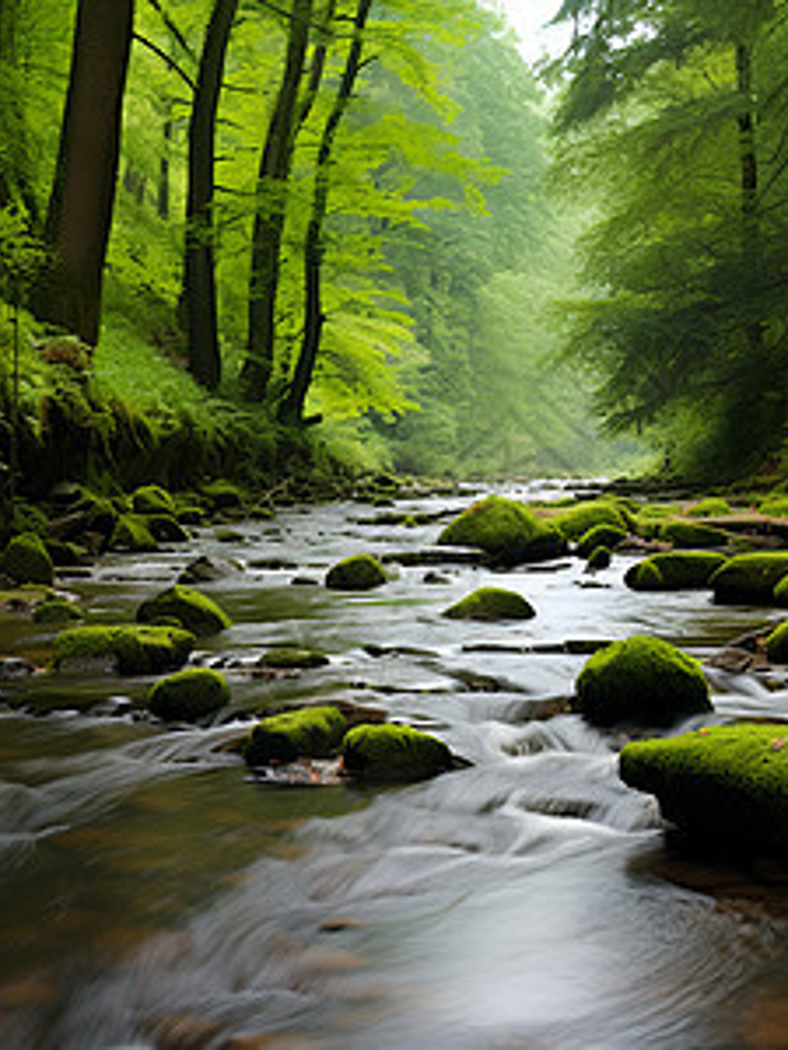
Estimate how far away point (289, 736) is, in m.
3.352
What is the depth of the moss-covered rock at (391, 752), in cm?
325.8
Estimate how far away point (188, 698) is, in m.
3.789
